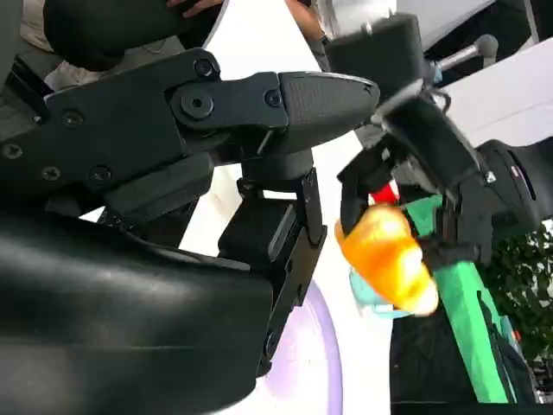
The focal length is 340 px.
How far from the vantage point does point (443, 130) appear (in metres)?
0.223

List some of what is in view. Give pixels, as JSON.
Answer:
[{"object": "held bread", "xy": [390, 258]}]
